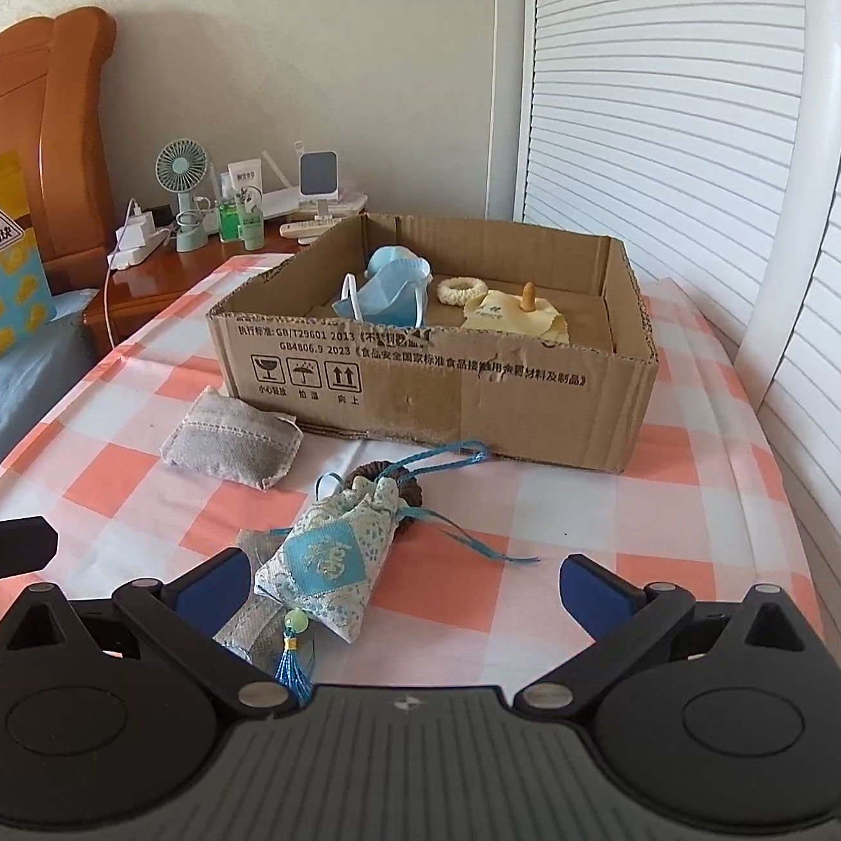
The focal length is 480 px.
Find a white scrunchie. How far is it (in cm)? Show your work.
Pixel: (457, 290)
Edges: (436, 291), (488, 291)
Size in pixels = 488 - 436 = 52 px
Real size ≈ 4.4 cm
Depth = focal length × real size / size in pixels = 480 × 4.4 / 52 = 40.6 cm
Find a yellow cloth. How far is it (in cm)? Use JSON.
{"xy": [500, 314], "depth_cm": 34.8}
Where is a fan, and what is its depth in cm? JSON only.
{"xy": [184, 159], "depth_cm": 67.7}
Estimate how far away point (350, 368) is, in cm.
25.9
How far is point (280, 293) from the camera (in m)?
0.334
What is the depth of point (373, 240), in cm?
45.3
